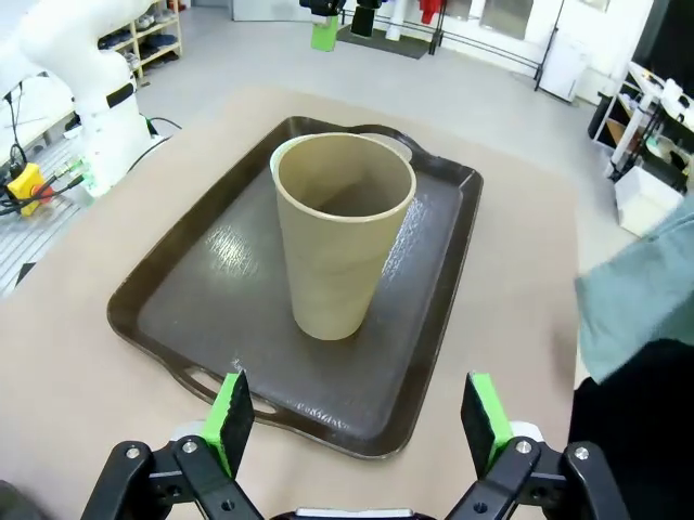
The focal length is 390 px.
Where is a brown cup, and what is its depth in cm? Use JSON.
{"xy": [341, 233], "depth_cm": 21.7}
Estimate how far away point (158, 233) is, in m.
0.408
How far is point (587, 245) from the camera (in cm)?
177.2
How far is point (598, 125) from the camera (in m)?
2.490
